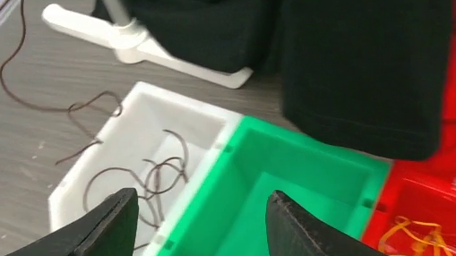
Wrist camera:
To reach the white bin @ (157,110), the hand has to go left.
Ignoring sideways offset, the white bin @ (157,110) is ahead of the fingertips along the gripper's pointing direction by 20.2 cm.
